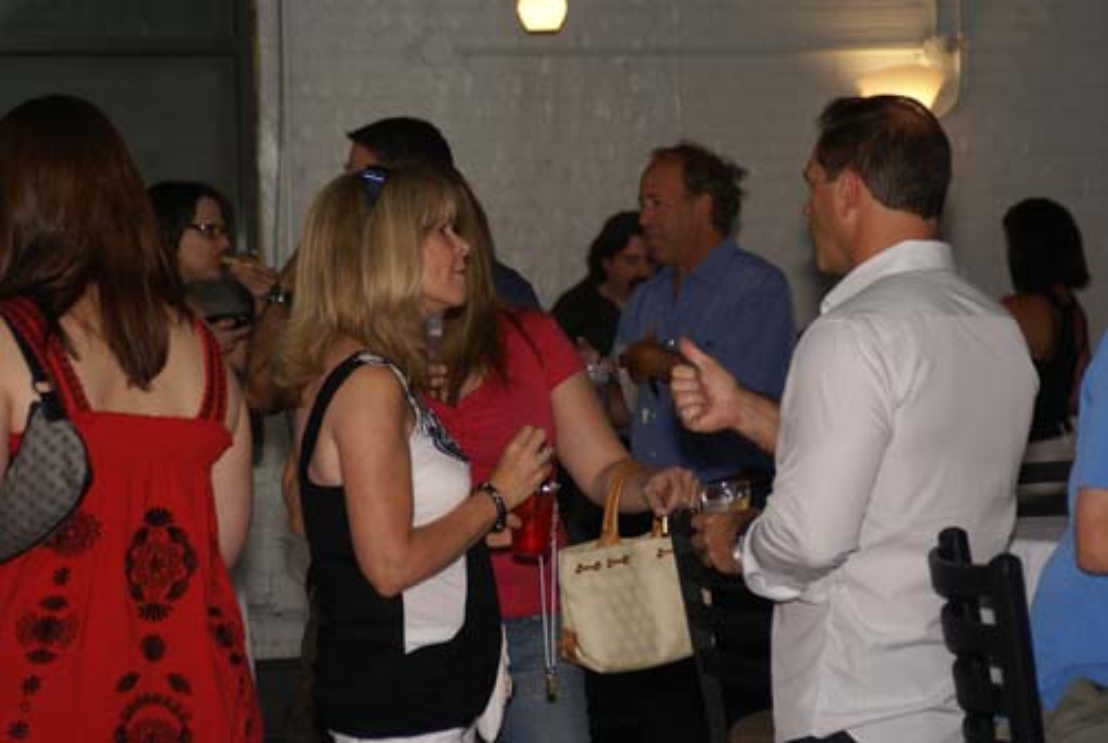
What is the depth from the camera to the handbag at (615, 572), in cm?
530.0
